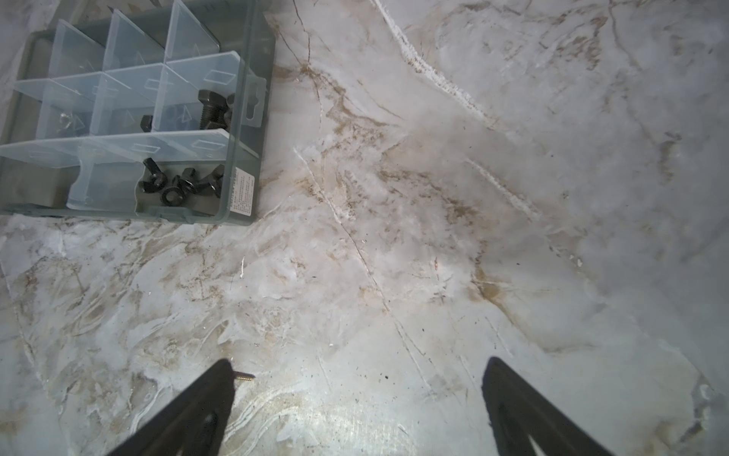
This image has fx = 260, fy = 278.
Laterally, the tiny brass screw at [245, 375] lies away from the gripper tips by 99 millimeters left.
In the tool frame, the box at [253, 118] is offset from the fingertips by 91 millimeters left, 65 millimeters up and 182 millimeters forward.
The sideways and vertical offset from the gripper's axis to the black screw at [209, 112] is 148 millimeters left and 66 millimeters up.
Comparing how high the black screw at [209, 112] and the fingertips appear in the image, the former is higher.
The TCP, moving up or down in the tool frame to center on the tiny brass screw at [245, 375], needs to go 126 millimeters down.
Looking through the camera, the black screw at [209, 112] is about 259 millimeters away.
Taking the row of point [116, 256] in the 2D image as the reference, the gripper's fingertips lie below it.
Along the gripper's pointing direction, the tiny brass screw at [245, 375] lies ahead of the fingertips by 87 millimeters.
